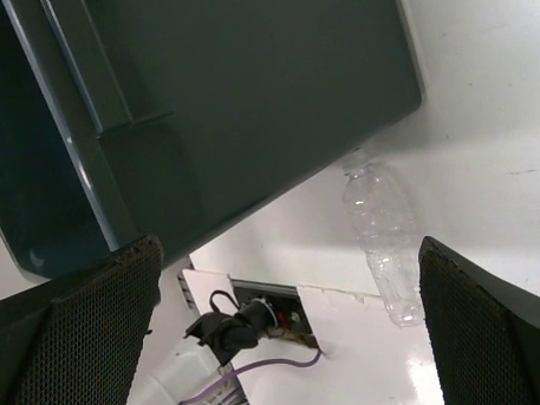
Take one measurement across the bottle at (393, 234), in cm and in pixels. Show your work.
True size ≈ 7.1 cm
Edges: (362, 247), (416, 225)
Size in the image = √((416 − 362)² + (247 − 225)²) = 58 px
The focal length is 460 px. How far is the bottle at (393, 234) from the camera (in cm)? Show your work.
Depth = focal length × true size ÷ size in the image = 460 × 7.1 ÷ 58 = 56.3 cm
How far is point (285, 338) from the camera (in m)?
0.843
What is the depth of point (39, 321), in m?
0.083
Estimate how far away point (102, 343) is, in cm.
10.7
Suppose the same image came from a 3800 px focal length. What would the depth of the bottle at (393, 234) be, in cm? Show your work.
Depth = focal length × true size ÷ size in the image = 3800 × 7.1 ÷ 58 = 465.2 cm
